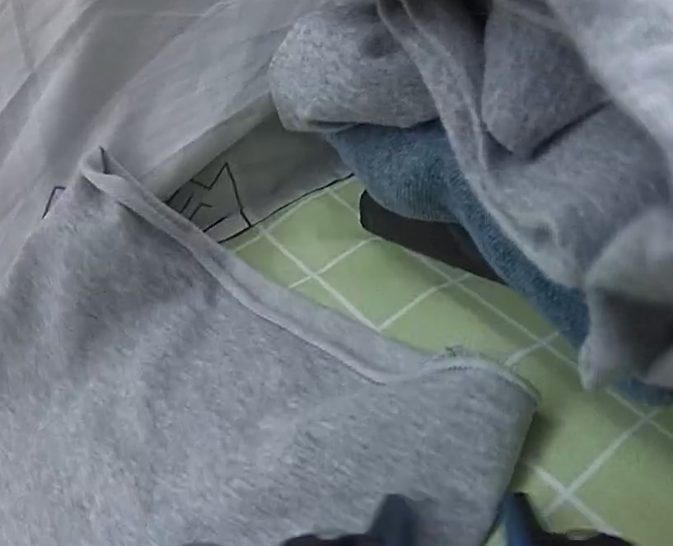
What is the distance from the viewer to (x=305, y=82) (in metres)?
0.173

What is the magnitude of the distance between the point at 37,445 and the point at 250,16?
18.8 centimetres

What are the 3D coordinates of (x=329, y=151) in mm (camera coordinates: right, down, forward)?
(-5, -60, 305)

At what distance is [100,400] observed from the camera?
0.694ft

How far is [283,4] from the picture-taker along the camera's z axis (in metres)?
0.250

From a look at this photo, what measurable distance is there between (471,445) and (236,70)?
18.4 cm

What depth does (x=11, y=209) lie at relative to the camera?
0.241 m

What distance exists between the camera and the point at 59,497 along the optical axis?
180 mm

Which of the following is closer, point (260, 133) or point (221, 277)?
point (221, 277)

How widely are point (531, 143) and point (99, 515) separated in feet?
0.516

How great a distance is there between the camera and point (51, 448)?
20.0 centimetres

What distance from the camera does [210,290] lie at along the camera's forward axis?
23.7 centimetres

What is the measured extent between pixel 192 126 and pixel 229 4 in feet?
0.177

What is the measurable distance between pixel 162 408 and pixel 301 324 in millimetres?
58

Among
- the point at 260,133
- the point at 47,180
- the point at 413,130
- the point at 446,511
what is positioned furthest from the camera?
the point at 260,133

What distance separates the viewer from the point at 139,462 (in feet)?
0.628

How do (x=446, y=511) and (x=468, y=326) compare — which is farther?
(x=468, y=326)

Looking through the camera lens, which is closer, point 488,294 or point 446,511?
point 446,511

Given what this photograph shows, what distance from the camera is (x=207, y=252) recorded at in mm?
240

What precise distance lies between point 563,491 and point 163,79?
218 mm

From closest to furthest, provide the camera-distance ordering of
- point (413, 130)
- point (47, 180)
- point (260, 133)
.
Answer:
point (413, 130) < point (47, 180) < point (260, 133)

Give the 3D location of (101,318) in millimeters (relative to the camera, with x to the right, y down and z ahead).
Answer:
(-93, 15, 229)

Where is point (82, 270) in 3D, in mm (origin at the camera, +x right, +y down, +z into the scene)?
(-102, -4, 231)
